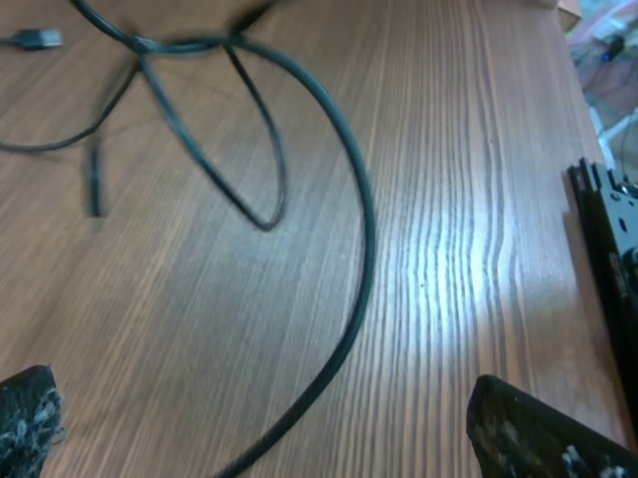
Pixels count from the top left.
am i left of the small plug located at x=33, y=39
no
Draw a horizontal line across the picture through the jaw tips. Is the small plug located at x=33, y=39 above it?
Yes.
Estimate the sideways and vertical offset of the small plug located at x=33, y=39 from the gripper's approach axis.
Move the gripper 18.9 centimetres to the left and 6.6 centimetres up.
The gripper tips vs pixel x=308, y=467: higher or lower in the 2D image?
The gripper tips are higher in the 2D image.
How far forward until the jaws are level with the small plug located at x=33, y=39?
Estimated 30.7 centimetres.
